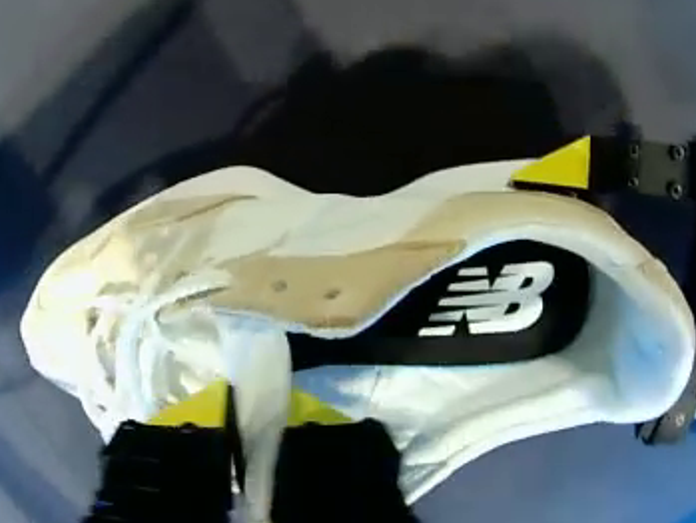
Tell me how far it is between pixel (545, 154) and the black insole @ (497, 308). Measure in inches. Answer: approx. 3.2 in
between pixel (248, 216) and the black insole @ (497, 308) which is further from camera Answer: the black insole @ (497, 308)
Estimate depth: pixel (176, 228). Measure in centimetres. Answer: approx. 15.3 cm
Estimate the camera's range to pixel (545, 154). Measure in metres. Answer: approx. 0.193 m
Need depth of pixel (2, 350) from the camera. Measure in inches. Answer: approx. 9.0 in
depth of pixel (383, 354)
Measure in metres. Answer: approx. 0.176 m
